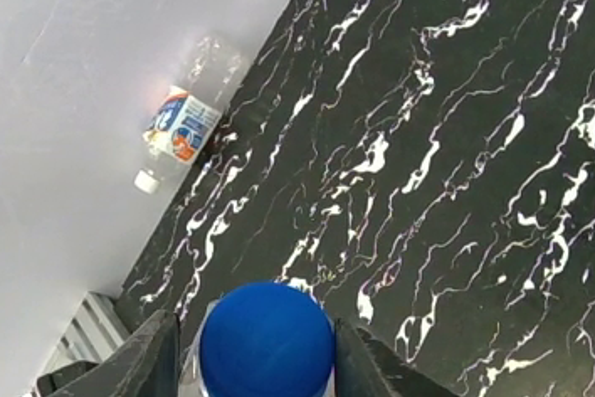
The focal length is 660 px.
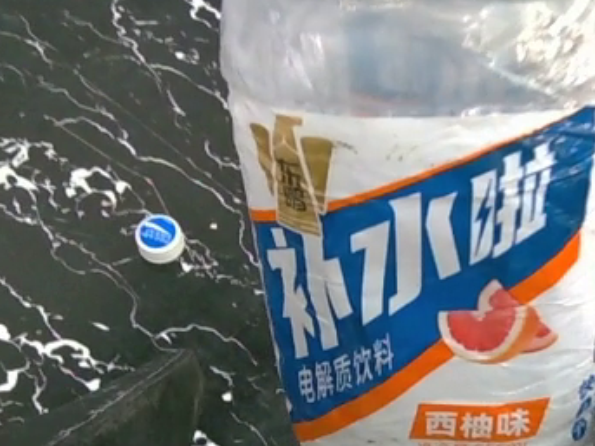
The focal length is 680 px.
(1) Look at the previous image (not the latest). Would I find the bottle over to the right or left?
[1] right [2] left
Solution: 2
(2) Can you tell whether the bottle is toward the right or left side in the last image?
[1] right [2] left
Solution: 1
